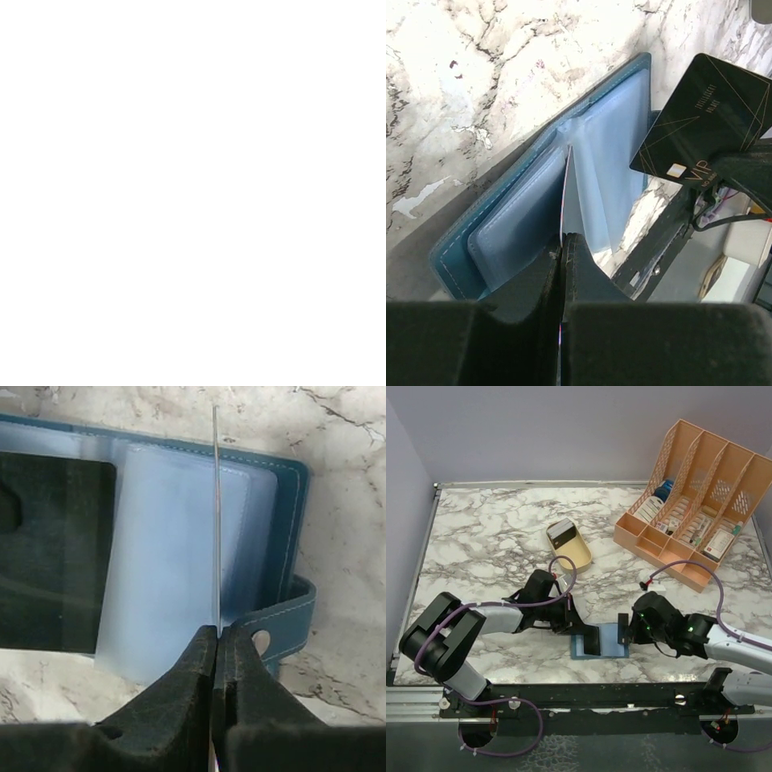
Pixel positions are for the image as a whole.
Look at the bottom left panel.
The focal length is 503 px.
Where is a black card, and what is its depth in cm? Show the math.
Location: (42, 551)
Opposite edges: (24, 648), (42, 455)
Apparent size = √((42 − 24)² + (648 − 455)²) = 194 px
Physical size ≈ 8.5 cm
Depth = focal length × physical size ÷ apparent size = 503 × 8.5 ÷ 194 = 22.0 cm
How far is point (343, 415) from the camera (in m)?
0.173
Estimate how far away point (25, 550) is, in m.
0.206
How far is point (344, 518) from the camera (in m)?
0.181
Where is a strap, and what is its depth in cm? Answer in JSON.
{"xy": [287, 620], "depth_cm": 16.8}
